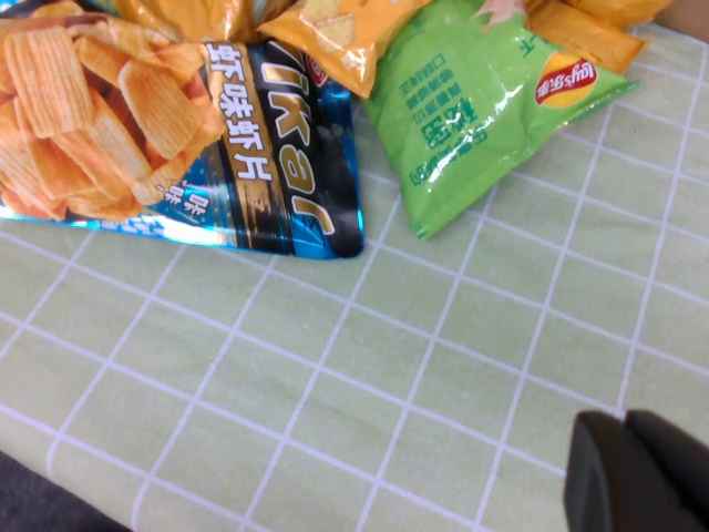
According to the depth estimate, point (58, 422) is 323 mm from the camera.
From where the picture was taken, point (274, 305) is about 356 mm away.
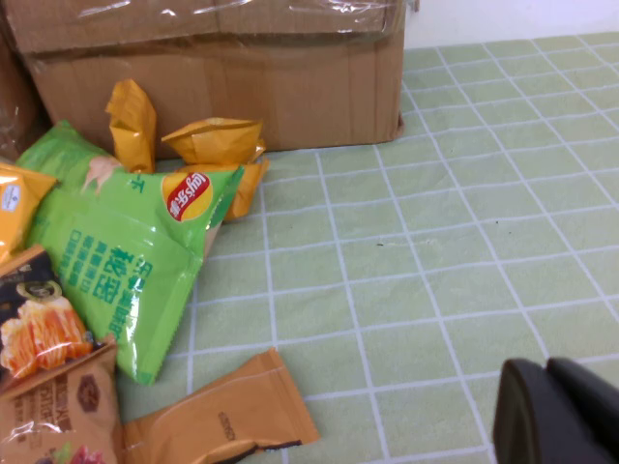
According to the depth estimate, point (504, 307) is 348 mm from the camera.
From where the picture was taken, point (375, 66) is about 441 mm away.
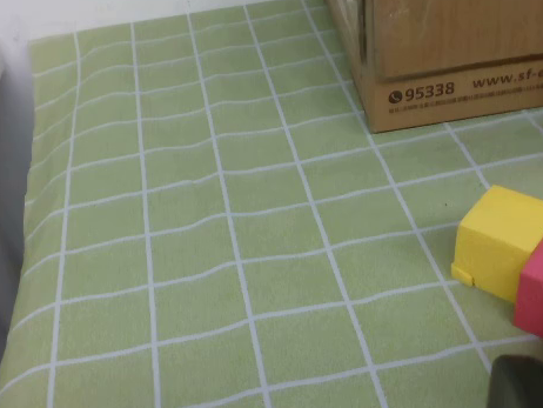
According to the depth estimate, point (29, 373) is 331 mm from the camera.
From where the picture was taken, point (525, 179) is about 403 mm away.
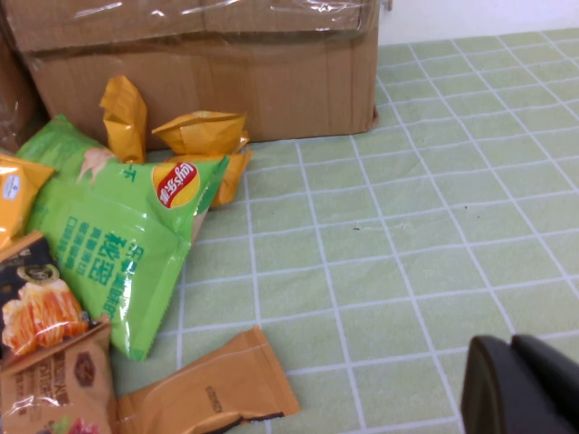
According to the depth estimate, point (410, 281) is 355 mm from the camera.
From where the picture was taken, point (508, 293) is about 342 mm away.
